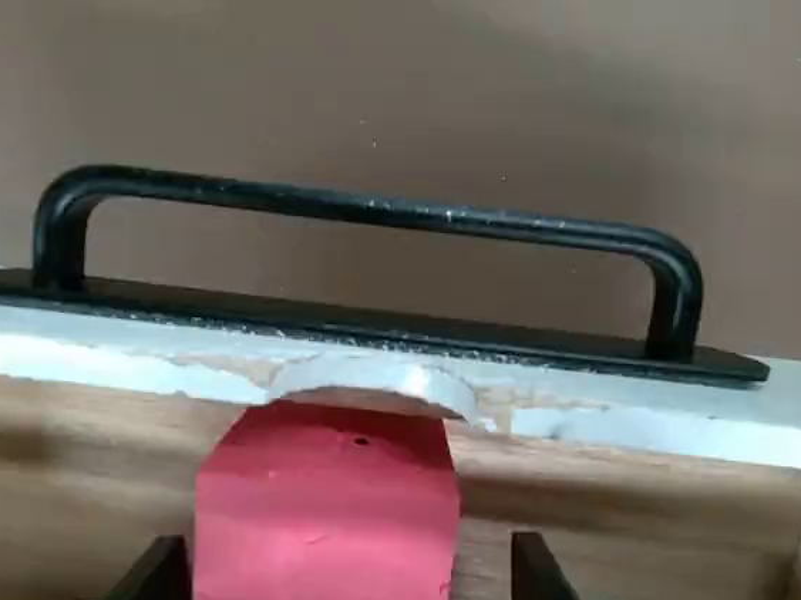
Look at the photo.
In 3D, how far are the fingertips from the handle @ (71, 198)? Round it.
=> 0.11 m
